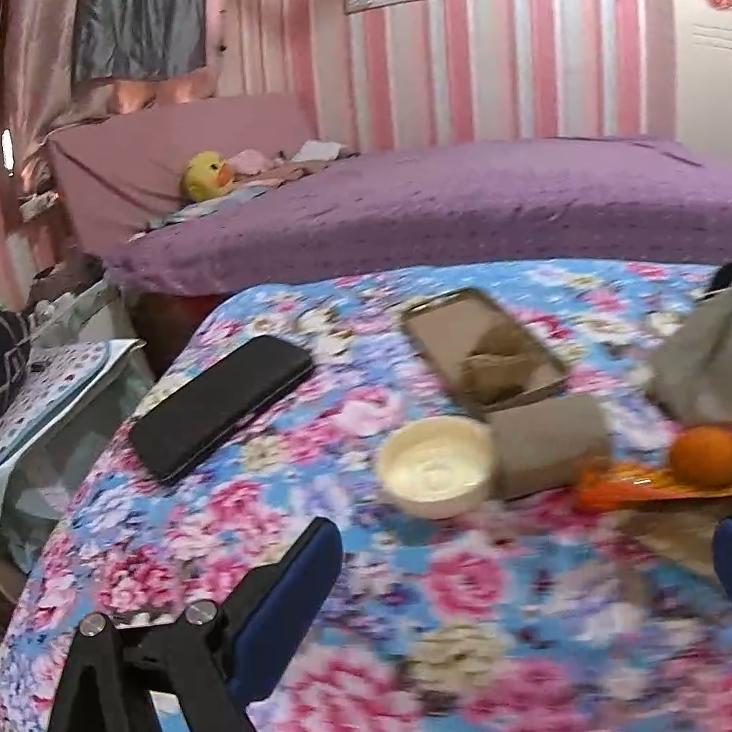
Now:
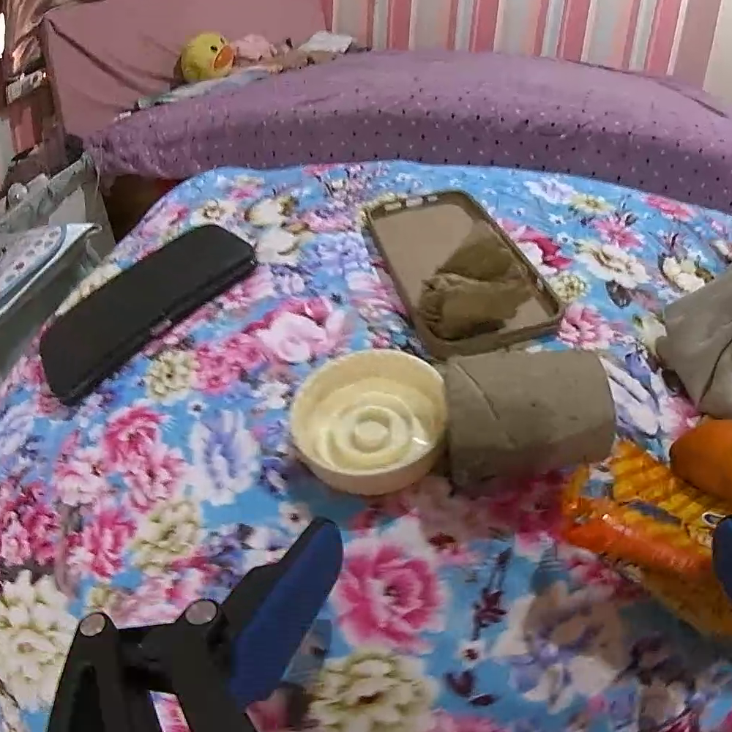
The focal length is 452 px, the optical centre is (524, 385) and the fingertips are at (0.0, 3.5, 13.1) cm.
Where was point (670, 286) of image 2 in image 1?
[656, 337]
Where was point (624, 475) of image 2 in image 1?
[629, 479]
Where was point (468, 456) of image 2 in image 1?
[512, 482]
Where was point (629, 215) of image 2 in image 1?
[615, 284]
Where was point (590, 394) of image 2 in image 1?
[592, 424]
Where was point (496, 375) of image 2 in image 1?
[522, 423]
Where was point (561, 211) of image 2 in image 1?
[558, 292]
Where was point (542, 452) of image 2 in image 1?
[564, 468]
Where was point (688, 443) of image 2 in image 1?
[677, 450]
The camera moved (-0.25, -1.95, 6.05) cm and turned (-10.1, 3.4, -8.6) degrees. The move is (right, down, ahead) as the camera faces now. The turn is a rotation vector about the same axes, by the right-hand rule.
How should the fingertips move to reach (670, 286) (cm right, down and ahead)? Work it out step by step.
Same point in image 1: (656, 337)
Lens distortion: too large to triangulate
Depth ≈ 26.3 cm
Right of the camera ≈ 9.0 cm
Down from the camera ≈ -6.1 cm
From the fingertips = (right, down, depth) − fingertips = (9.0, -6.1, 26.3) − (0.0, 3.5, 13.1) = (9.0, -9.6, 13.2) cm
Between the fingers? no
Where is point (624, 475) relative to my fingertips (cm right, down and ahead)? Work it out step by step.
Same point in image 1: (629, 479)
Lens distortion: small
Corrected for the turn = (629, 479) rotated by (10.1, -3.4, 8.6) degrees = (590, 410)
Shift in y = 410 − 475 = -65 px
Pixels from centre = 410 − 385 = 25 px
Depth = (focal length × move down − pixels from centre × move ahead) / shift = (452 × (-1.95) − 25 × 6.05) / (-65) = (-881.4 − 151.25) / (-65) = -1032.65 / (-65) = 15.9 cm
Right of the camera = (x − centre x) × depth / focal length = (624 − 524) × 15.9 / 452 = 3.5 cm
Down from the camera = (y − centre y) × depth / focal length = (475 − 385) × 15.9 / 452 = 3.2 cm
From the fingertips = (right, down, depth) − fingertips = (3.5, 3.2, 15.9) − (0.0, 3.5, 13.1) = (3.5, -0.3, 2.8) cm
Between the fingers? no
